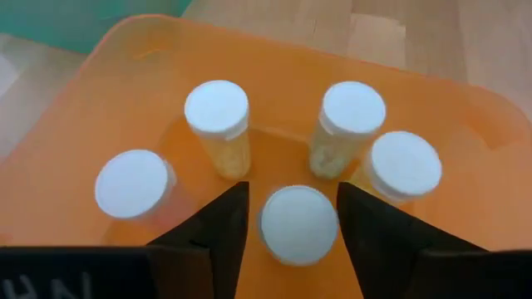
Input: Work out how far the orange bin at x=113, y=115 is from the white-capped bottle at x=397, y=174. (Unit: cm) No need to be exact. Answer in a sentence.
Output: From the orange bin at x=113, y=115 to the white-capped bottle at x=397, y=174 it is 17 centimeters.
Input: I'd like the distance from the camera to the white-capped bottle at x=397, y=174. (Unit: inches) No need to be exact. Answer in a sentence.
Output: Seen from the camera, the white-capped bottle at x=397, y=174 lies at a depth of 4 inches.
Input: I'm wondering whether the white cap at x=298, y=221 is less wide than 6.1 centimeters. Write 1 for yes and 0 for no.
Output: 1
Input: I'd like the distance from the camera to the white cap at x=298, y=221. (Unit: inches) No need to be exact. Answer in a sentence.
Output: The depth of the white cap at x=298, y=221 is 4 inches.
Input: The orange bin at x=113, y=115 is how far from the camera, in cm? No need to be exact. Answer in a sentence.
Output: The orange bin at x=113, y=115 sits 18 centimeters from the camera.
